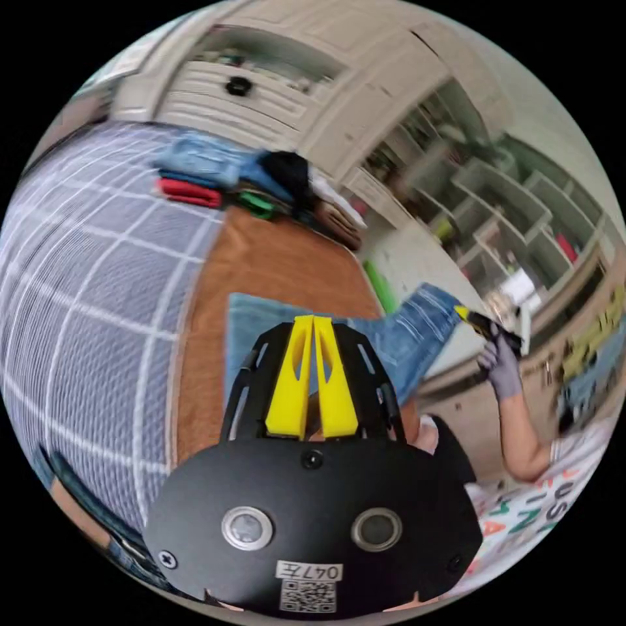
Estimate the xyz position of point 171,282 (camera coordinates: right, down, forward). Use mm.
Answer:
(-416, -103, 434)

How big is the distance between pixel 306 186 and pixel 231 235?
0.553 metres

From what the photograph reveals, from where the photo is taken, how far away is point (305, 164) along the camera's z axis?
0.908 metres

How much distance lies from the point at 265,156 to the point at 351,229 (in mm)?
787

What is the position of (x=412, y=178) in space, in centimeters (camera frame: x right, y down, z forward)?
(170.8, -243.6, 239.7)

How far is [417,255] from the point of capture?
2363 mm

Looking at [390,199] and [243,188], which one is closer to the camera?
[243,188]

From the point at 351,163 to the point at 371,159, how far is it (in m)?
0.952

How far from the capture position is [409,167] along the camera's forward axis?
7.514 ft

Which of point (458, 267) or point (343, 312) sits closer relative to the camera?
point (343, 312)

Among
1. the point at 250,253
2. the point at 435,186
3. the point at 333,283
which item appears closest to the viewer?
the point at 250,253

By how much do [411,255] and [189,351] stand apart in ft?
9.480

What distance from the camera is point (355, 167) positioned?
5.576 feet

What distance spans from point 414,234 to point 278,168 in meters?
2.420

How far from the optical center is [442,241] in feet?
7.228

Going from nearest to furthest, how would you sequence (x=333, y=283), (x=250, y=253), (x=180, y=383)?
(x=180, y=383), (x=250, y=253), (x=333, y=283)

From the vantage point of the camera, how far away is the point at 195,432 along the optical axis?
0.282 metres

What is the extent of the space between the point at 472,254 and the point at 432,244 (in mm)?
610

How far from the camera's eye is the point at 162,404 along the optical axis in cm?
27.2

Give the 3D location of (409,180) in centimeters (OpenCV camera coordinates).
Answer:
(165.8, -239.5, 242.3)

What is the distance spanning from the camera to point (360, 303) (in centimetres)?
103.6

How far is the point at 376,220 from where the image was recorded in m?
3.019

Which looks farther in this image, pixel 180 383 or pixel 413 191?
pixel 413 191
